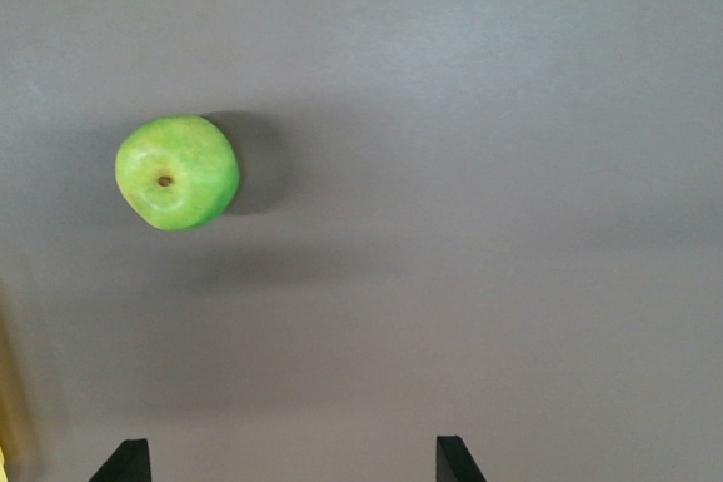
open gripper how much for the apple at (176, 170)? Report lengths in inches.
3.2 inches.
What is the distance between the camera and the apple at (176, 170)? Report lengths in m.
0.320 meters.
